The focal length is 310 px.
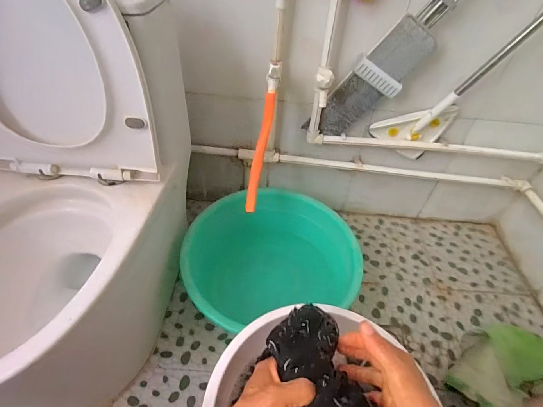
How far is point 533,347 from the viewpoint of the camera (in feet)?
2.467

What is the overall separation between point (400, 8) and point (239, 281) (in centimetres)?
84.7

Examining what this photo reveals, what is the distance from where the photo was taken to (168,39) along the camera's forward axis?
0.664 m

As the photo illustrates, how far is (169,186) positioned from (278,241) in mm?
394

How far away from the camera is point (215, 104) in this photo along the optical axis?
94.7 cm

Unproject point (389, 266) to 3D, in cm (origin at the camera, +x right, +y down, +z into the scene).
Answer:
(39.7, 21.3, 105.5)

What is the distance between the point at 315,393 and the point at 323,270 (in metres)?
0.650

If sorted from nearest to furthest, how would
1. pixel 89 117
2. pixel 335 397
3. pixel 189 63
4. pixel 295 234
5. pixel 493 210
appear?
1. pixel 335 397
2. pixel 89 117
3. pixel 189 63
4. pixel 295 234
5. pixel 493 210

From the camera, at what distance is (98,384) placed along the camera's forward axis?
2.337 ft

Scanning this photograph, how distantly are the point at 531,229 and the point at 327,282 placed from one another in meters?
0.708

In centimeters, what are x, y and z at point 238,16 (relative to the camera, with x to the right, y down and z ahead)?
(-9.0, -50.9, 85.3)

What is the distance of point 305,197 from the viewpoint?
972mm

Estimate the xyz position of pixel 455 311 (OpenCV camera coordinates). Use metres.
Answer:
(0.560, 0.327, 0.951)

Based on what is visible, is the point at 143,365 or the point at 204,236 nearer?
the point at 143,365

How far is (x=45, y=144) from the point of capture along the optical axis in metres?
0.669

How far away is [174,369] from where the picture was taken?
31.13 inches

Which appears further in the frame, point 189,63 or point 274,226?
point 274,226

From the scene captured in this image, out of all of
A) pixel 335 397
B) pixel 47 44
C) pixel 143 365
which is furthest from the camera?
pixel 143 365

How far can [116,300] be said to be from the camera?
2.106 feet

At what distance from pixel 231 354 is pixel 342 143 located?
0.706 metres

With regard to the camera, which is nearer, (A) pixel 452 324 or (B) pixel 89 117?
(B) pixel 89 117

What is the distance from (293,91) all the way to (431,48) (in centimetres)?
35.4

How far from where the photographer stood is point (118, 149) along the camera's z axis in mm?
741
